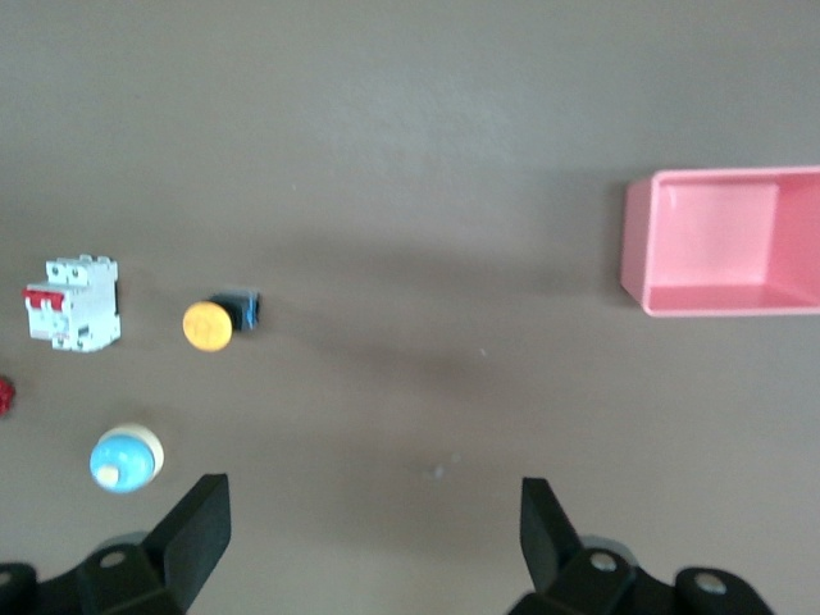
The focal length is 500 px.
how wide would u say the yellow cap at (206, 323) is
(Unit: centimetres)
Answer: 3.8 centimetres
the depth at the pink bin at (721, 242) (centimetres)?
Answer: 43.6 centimetres
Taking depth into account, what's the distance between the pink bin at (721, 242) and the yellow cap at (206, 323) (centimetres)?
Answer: 44.5 centimetres
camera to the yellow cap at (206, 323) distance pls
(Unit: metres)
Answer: 0.394 metres
